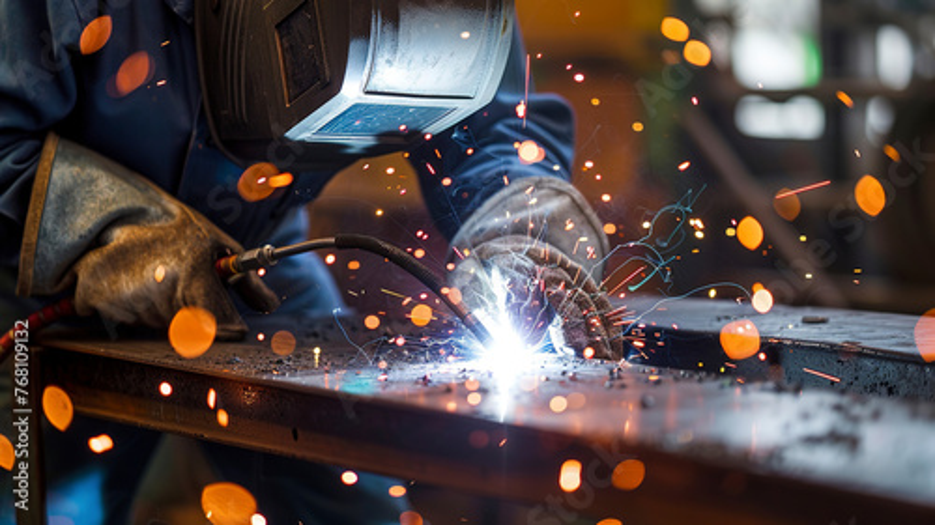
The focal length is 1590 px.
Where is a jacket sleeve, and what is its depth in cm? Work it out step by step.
Pixel: (494, 148)
Edge pixels: (427, 204), (556, 96)
Apparent span = √((556 − 427)² + (204 − 96)²) = 168 px
Actual span ≈ 17.1 cm
Depth = focal length × actual span ÷ apparent span = 1590 × 17.1 ÷ 168 = 161.8 cm
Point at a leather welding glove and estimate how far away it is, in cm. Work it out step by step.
Pixel: (126, 245)
Edge pixels: (32, 197), (268, 311)
Apparent span = √((268 − 32)² + (311 − 197)²) = 262 px
Actual span ≈ 22.9 cm
Depth = focal length × actual span ÷ apparent span = 1590 × 22.9 ÷ 262 = 139.0 cm
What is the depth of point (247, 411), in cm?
118.9
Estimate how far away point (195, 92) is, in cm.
149.5
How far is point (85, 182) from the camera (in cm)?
140.2
